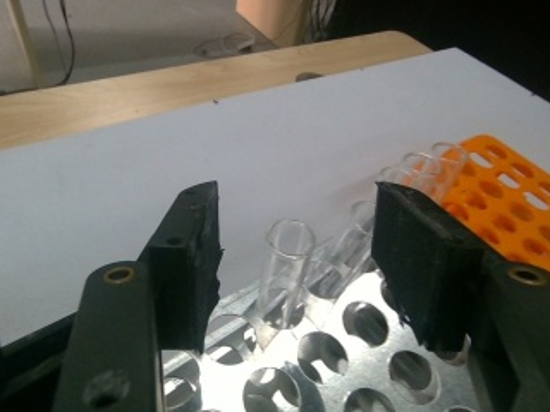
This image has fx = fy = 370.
Operator: Which is the more faraway one, the point at (78, 213) or the metal rack at (341, 364)?
Robot: I think the point at (78, 213).
Operator: Work out how far the point at (351, 55) is from the camera's viewpoint.
Robot: About 51.7 cm.
Operator: Looking at this photo, what's the depth of the point at (64, 150)?
Robot: Around 27.2 cm.
Operator: Tell me whether the point at (153, 191) is closer to the camera than the point at (311, 16).
Robot: Yes
Operator: I want the depth gap: how far behind the point at (191, 206) is the point at (540, 38)?
Robot: The point at (540, 38) is 91.2 cm farther back.
